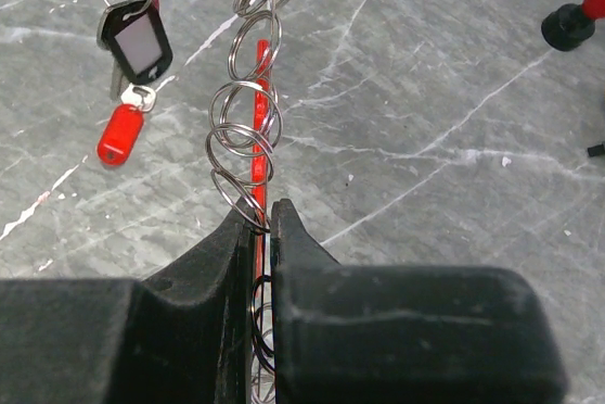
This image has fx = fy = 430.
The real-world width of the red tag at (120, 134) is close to 2.2 centimetres.
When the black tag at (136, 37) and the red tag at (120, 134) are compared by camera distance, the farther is the red tag.
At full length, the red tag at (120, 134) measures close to 4.7 centimetres.
